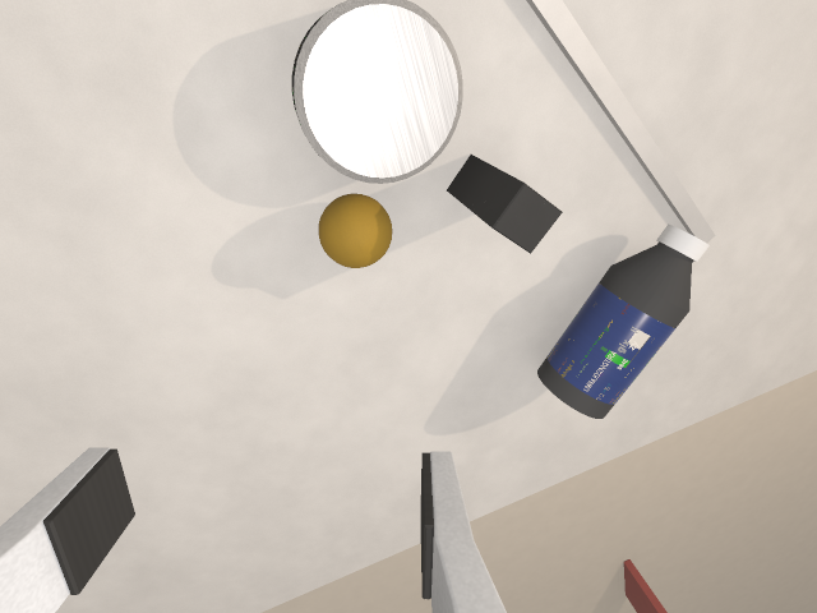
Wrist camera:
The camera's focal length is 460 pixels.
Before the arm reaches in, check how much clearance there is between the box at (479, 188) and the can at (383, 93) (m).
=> 0.028
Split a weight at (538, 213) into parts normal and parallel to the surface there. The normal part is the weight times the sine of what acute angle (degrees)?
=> 90
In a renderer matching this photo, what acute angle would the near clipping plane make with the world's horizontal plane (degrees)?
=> 33
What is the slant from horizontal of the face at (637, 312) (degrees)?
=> 43
